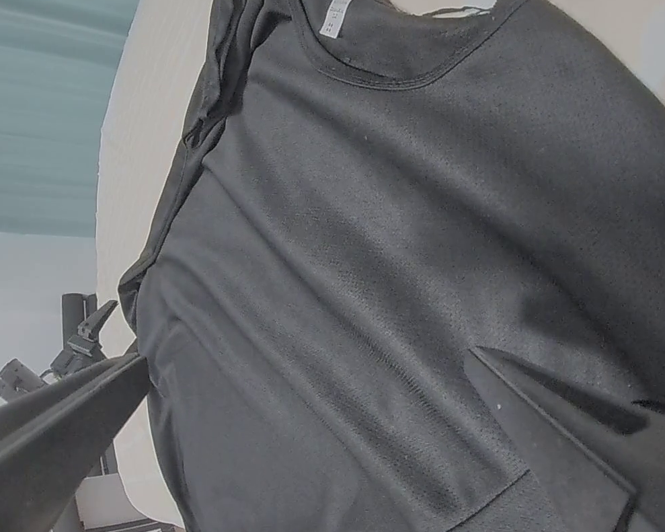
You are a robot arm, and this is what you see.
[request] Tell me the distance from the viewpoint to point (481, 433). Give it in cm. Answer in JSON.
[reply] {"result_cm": 12.4}
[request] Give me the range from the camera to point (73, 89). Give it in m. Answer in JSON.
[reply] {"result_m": 1.279}
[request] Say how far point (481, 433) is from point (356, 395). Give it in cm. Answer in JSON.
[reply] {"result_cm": 6.4}
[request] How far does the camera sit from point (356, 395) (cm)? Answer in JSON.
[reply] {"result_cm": 17.2}
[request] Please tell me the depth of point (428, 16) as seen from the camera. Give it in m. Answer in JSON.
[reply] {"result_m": 0.133}
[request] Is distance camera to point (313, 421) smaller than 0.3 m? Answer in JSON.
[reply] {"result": true}
